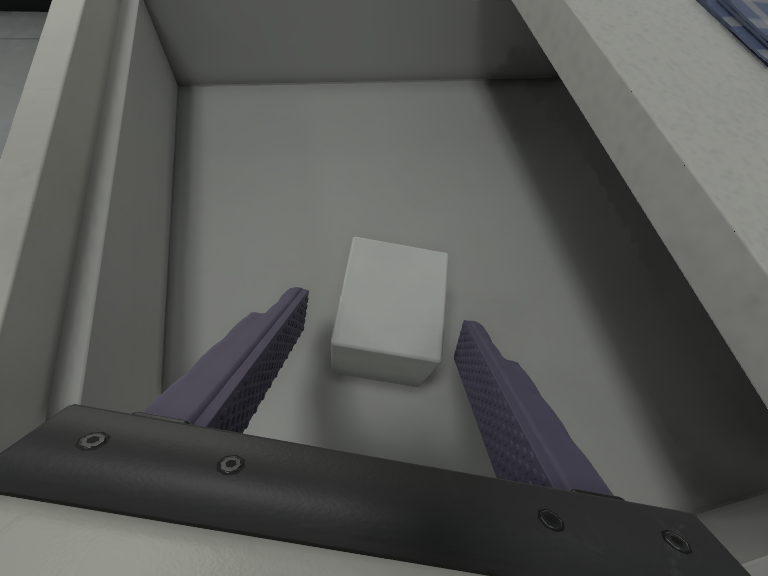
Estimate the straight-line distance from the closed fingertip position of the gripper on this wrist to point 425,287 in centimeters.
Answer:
3.3

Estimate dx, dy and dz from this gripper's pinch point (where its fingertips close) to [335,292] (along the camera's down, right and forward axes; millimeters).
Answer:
(-17, -35, 68)

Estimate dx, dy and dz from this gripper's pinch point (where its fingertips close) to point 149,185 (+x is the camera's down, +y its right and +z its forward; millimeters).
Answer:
(-90, -160, 48)

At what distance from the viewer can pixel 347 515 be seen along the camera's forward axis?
6.1 centimetres

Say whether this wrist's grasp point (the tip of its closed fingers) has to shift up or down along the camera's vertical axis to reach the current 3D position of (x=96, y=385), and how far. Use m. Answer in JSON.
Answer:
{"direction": "down", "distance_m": 0.023}

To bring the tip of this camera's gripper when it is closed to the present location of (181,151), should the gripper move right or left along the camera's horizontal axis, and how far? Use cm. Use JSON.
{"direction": "left", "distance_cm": 17.3}

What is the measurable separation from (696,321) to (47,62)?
0.47 m

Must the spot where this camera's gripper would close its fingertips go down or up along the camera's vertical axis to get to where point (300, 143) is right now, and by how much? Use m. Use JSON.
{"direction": "up", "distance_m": 0.152}

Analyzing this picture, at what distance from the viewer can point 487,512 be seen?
0.219 ft

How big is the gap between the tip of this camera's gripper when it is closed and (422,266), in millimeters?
43

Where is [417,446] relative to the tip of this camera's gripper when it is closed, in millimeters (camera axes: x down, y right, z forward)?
(79, 22, 27)

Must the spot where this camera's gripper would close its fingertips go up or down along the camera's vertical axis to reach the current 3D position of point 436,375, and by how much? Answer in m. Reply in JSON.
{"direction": "down", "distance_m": 0.040}

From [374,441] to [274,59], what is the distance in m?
0.35

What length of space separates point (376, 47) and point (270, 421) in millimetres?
346

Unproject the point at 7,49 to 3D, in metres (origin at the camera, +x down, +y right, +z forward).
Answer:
(-0.916, -1.446, 1.431)

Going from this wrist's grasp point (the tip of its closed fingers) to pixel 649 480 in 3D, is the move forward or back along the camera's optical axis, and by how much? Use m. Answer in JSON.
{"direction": "forward", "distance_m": 0.033}

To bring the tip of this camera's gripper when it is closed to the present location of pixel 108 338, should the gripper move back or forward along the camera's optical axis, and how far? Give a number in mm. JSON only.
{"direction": "back", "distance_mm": 27}

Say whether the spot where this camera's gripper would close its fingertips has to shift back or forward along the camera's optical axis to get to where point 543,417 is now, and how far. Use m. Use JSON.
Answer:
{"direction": "back", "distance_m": 0.085}

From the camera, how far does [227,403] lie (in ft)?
0.33

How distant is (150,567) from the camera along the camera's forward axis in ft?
0.15
